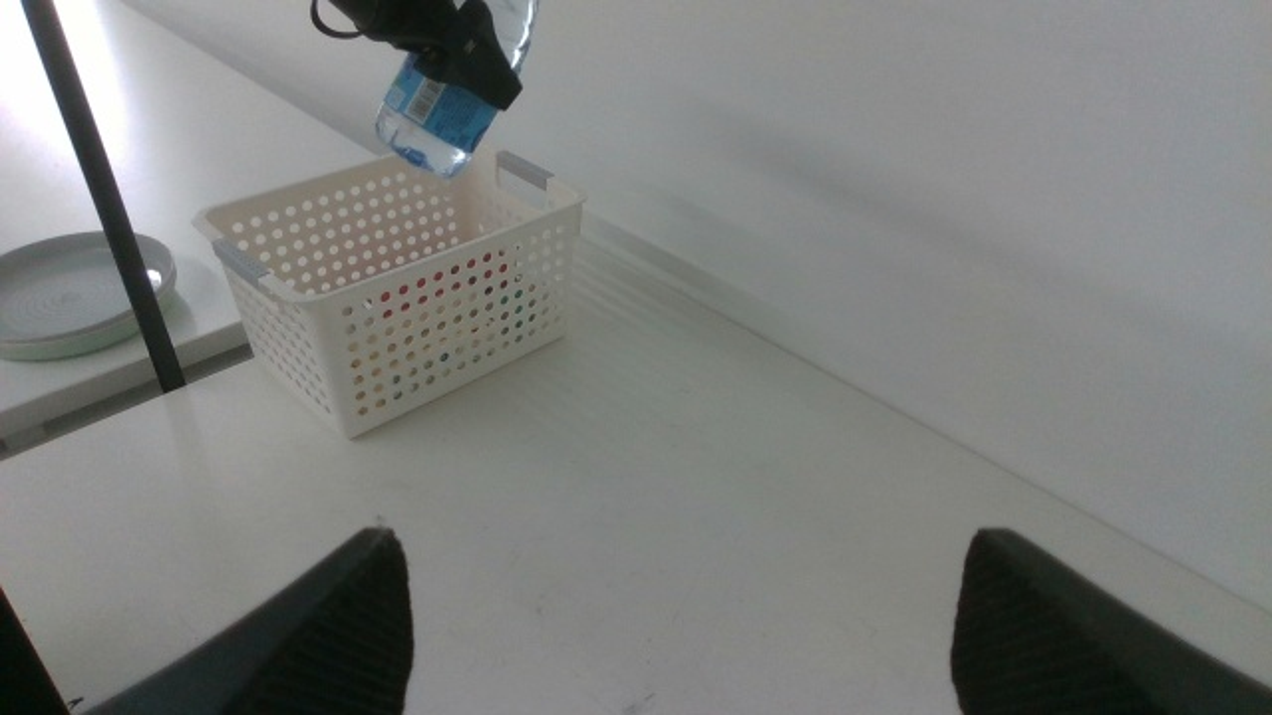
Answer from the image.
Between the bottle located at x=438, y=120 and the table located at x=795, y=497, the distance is 370 millimeters.
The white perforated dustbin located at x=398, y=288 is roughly 289 millimeters across.
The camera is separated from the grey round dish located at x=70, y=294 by 822 millimeters.
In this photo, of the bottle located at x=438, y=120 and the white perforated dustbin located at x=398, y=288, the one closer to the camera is the bottle.
